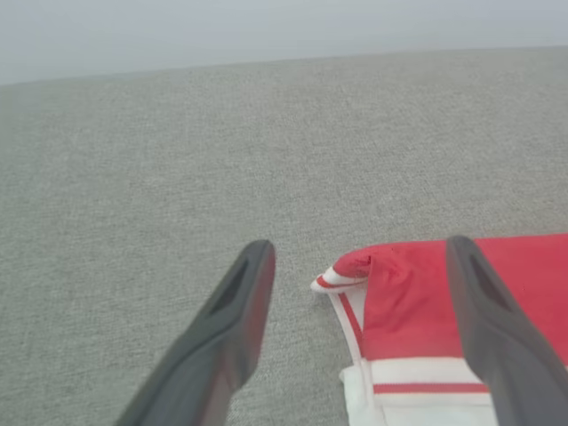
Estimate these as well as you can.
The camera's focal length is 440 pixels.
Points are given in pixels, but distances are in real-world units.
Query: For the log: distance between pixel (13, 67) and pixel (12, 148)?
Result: approximately 34.8 cm
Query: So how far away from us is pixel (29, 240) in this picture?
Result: approximately 27.5 cm
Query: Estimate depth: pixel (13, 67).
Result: approximately 63.3 cm
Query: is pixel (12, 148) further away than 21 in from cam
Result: no
